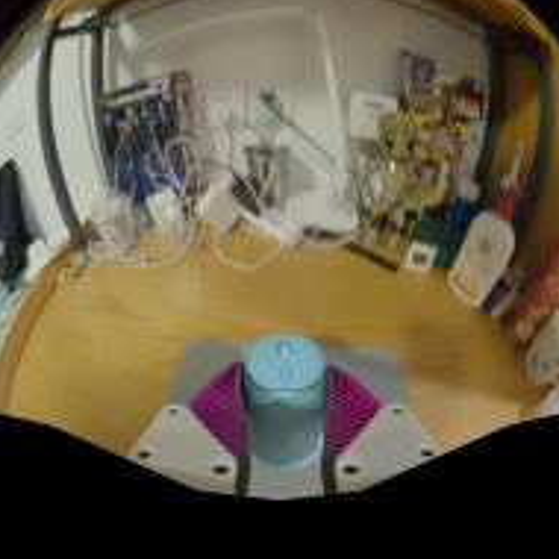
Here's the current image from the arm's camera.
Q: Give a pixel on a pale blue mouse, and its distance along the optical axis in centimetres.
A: [283, 401], 12.3 centimetres
